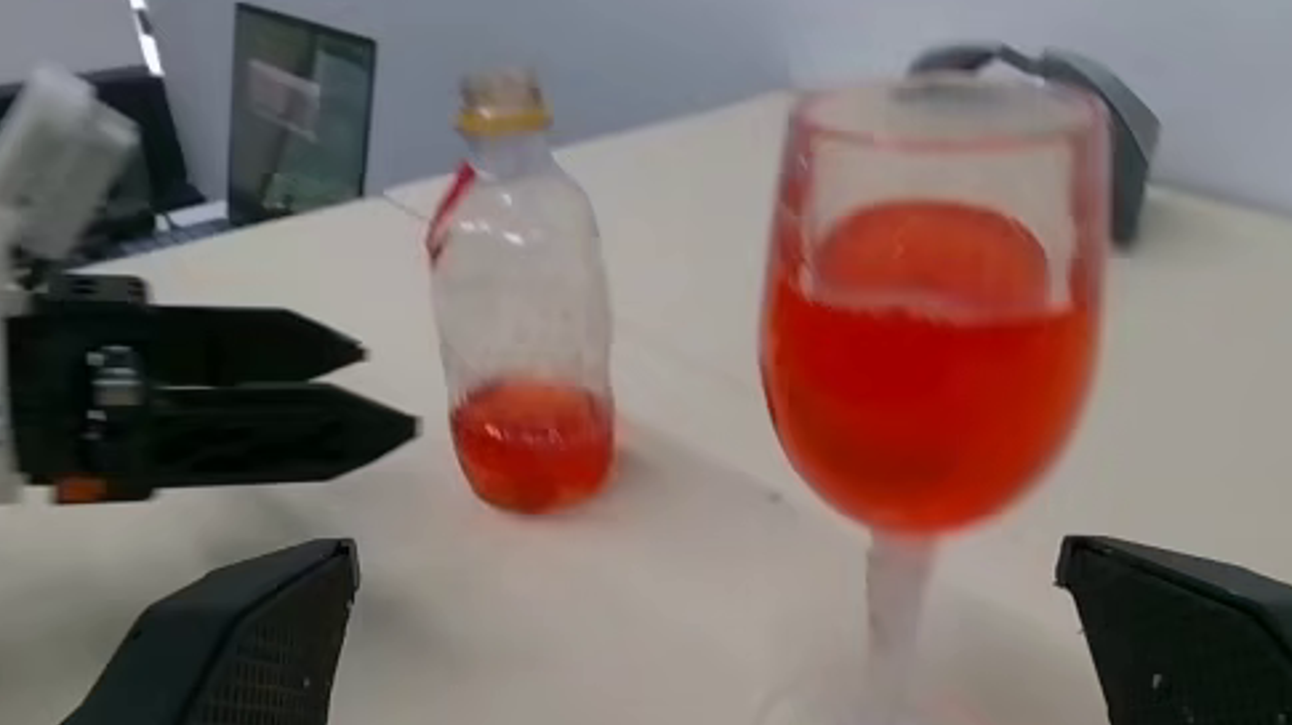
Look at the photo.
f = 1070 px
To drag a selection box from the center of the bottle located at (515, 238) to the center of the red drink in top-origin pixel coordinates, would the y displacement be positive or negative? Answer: Positive
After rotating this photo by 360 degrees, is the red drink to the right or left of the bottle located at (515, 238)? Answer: Right
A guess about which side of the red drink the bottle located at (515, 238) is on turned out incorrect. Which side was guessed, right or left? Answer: Right
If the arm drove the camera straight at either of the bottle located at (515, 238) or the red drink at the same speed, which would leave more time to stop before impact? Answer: The bottle
